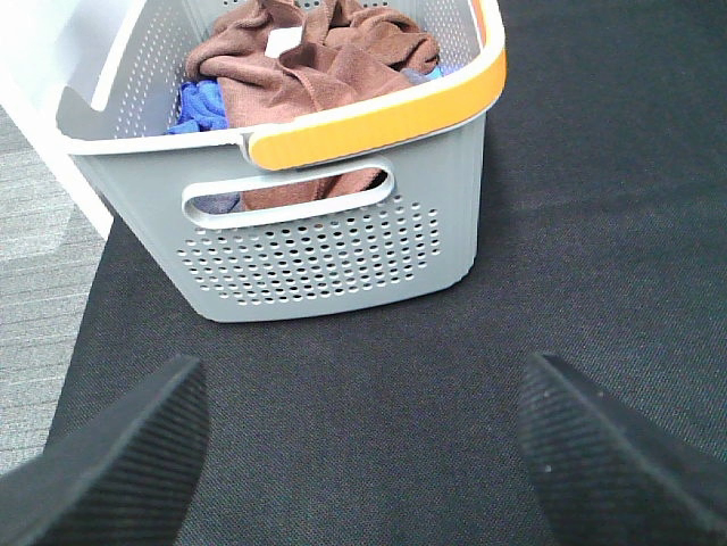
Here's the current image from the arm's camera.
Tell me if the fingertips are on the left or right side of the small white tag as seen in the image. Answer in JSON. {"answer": "right"}
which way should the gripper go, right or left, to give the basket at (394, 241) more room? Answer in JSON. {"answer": "left"}
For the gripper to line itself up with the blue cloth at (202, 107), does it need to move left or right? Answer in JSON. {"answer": "left"}
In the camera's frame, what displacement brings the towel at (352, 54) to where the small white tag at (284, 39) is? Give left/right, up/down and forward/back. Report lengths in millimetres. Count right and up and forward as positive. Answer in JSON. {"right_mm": -59, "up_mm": 4, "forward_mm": -25}
